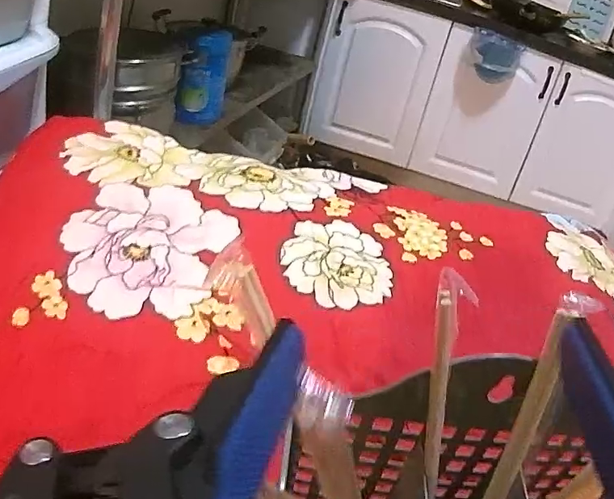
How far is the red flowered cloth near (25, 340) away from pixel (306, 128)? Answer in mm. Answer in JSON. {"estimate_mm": 1645}
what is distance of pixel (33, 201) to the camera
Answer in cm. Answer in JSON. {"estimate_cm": 43.9}
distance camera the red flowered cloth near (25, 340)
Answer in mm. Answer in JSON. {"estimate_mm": 332}
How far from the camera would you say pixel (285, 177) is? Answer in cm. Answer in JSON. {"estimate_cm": 57.7}
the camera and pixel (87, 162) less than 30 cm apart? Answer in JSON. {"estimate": false}
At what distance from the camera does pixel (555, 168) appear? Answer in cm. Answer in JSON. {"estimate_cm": 166.5}
